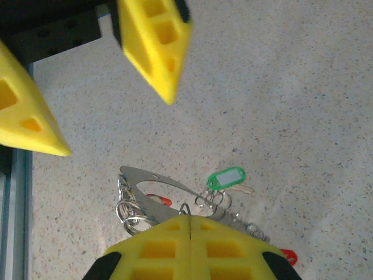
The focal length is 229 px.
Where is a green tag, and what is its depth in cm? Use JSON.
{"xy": [227, 177], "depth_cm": 28.4}
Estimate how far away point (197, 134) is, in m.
0.324
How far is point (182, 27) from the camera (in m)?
0.107
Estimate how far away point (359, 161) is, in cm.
26.7
